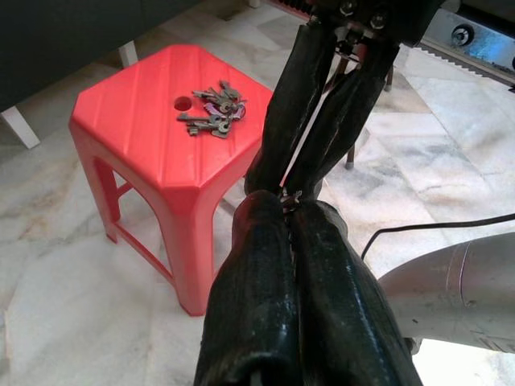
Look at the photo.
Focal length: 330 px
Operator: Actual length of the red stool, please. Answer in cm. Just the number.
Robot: 44.1
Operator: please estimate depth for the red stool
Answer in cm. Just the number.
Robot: 45.8
